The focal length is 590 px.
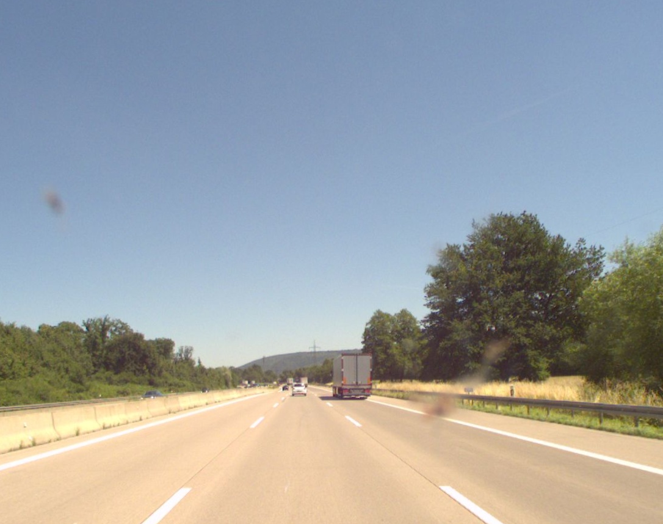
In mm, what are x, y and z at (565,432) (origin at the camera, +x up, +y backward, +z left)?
(-4756, -16449, -6524)

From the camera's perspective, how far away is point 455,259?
71.6m

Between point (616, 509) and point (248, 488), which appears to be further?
point (248, 488)

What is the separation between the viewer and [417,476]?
9044mm

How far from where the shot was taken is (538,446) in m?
13.1

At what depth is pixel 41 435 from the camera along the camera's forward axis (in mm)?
14762

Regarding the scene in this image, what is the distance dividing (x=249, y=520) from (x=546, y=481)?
15.9 ft

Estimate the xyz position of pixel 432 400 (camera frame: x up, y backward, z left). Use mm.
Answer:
(-9464, -40163, -6865)

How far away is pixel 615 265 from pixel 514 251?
3593cm

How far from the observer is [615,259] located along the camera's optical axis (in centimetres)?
3069

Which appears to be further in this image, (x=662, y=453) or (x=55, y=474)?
(x=662, y=453)

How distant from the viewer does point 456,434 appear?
16125 millimetres

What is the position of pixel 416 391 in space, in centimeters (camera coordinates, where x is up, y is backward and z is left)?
(-1044, -4764, -686)

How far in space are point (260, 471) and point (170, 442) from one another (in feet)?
19.9

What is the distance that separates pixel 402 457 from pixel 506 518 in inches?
203

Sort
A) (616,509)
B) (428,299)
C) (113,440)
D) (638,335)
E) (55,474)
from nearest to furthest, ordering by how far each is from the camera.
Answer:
(616,509) < (55,474) < (113,440) < (638,335) < (428,299)

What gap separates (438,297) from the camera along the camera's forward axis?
221ft

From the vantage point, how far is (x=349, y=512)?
646cm

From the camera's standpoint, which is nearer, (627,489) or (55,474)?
(627,489)

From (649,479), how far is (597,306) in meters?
37.0

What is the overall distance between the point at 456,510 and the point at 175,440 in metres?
10.6

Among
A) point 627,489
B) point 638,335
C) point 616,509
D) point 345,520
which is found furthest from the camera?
point 638,335

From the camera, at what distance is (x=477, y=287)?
6449 centimetres
